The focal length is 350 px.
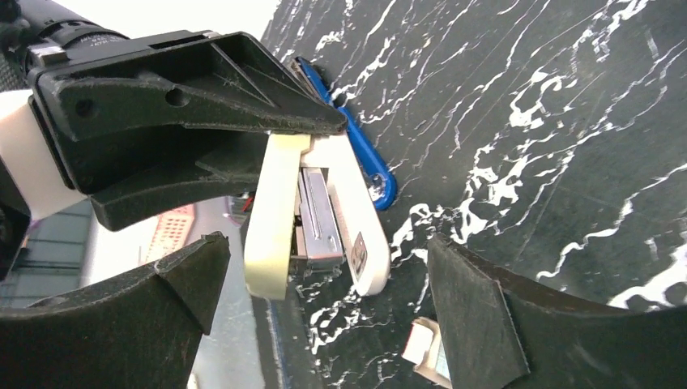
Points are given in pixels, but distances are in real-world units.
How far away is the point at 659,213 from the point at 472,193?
111 millimetres

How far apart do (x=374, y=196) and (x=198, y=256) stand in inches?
9.55

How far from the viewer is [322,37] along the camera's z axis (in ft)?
1.654

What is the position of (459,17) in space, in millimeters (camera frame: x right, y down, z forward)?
(102, -160, 308)

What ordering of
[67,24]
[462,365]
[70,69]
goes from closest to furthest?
[462,365] → [70,69] → [67,24]

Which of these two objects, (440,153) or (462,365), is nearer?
(462,365)

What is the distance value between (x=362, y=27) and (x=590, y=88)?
0.942 ft

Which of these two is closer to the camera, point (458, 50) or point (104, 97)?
point (104, 97)

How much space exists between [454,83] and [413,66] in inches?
2.28

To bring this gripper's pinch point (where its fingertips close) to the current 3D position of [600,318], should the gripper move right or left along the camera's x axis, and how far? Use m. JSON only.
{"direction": "right", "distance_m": 0.044}

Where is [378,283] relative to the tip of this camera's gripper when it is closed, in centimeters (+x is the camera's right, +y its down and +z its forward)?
(2.1, 1.5, -1.4)

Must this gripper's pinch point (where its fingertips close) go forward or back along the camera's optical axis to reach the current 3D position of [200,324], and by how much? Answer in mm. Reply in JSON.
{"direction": "back", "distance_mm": 31}

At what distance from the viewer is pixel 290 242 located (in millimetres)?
129

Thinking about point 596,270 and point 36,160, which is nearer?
point 36,160

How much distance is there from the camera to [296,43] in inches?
22.55

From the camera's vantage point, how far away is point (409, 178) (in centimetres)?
32.3

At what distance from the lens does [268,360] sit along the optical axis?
471 mm

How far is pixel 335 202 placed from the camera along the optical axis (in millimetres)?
160

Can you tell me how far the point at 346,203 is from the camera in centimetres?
15.5

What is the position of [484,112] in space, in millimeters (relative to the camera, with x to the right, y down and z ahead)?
(109, -67, 272)

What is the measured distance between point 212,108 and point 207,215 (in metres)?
0.698

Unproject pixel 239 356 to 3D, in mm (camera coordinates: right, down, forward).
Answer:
(-163, 247, 544)

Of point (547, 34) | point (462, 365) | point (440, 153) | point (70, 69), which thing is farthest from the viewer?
point (440, 153)

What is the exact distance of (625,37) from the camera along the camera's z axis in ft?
0.671

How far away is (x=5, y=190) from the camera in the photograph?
0.483 ft

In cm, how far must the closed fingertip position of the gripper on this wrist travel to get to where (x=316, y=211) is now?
1.3

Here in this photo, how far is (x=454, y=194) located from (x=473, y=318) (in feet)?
0.643
